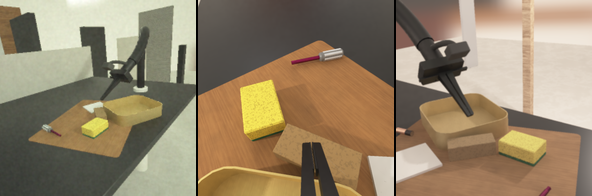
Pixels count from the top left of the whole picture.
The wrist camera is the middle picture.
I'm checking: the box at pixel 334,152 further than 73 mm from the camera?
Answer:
Yes.
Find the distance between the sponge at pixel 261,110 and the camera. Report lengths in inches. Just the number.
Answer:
7.9
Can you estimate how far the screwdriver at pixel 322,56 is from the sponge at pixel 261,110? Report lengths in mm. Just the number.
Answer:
181
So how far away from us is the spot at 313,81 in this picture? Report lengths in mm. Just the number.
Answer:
277
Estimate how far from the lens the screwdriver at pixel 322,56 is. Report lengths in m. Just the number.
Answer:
0.295
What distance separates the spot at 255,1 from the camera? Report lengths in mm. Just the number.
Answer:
546
